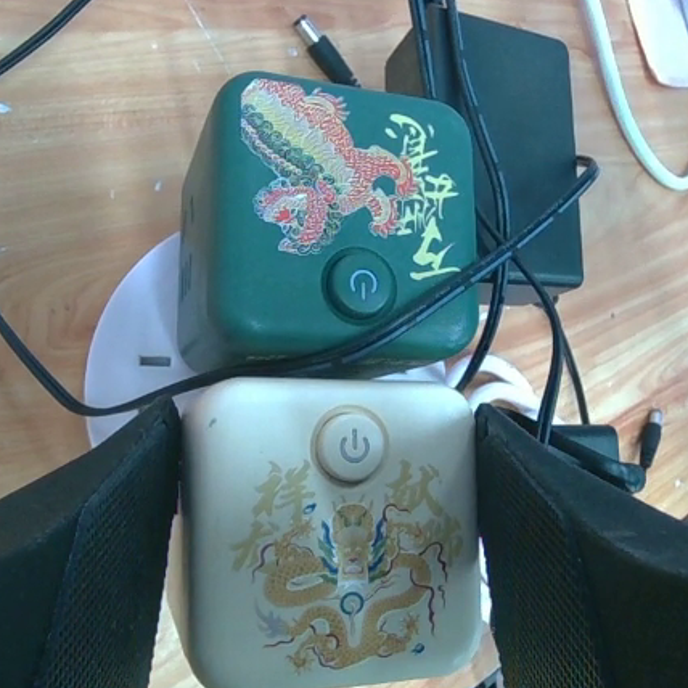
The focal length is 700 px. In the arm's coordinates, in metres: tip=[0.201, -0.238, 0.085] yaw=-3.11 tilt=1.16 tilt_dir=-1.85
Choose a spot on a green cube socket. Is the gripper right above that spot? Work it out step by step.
Green cube socket: pixel (330, 187)
Spot straight below the gripper: (332, 416)
Error right in the image ~ -0.017 m
Error up in the image ~ 0.042 m
Image right, in the arm's axes = (cos(yaw), sin(yaw)) = (cos(-3.11), sin(-3.11)) = (-1.000, -0.032)
Image up, in the arm's axes = (-sin(yaw), cos(yaw)) = (0.032, -1.000)
Move = error right * image right + error up * image up = -0.017 * (-1.000, -0.032) + 0.042 * (0.032, -1.000) = (0.018, -0.041) m
Goal = tip + move = (0.201, -0.238) + (0.018, -0.041) = (0.219, -0.279) m
Distance to move = sqrt(0.018**2 + (-0.041)**2) = 0.045 m
Lined up (within 0.02 m)? 0.045 >= 0.02, so no
